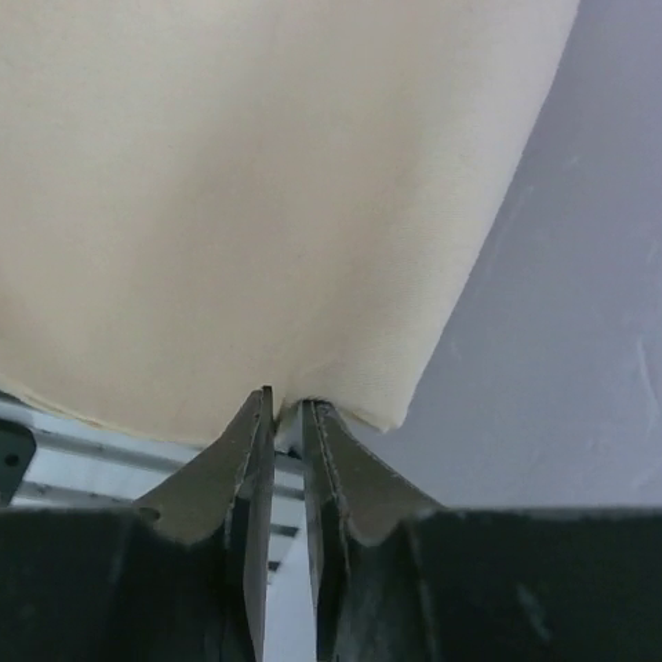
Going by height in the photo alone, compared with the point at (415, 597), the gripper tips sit higher.
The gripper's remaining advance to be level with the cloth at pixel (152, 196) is 0.11 meters.
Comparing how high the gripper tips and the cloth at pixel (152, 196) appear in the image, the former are lower.
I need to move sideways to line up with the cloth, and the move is 0.06 meters left.
